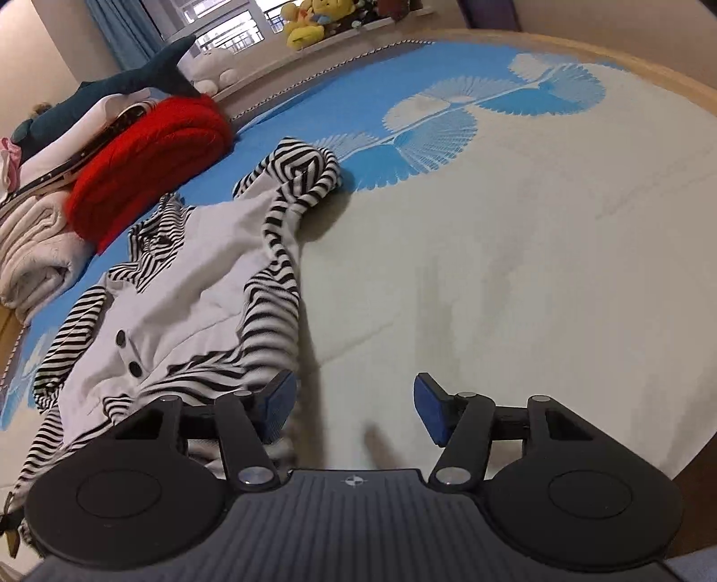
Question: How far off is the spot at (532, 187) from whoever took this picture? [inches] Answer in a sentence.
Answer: The spot at (532, 187) has a depth from the camera of 10.5in.

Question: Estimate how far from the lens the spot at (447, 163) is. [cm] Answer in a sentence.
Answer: From the viewpoint of this photo, the spot at (447, 163) is 34.6cm away.

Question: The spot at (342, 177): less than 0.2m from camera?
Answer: No

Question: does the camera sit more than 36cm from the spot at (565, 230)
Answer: No

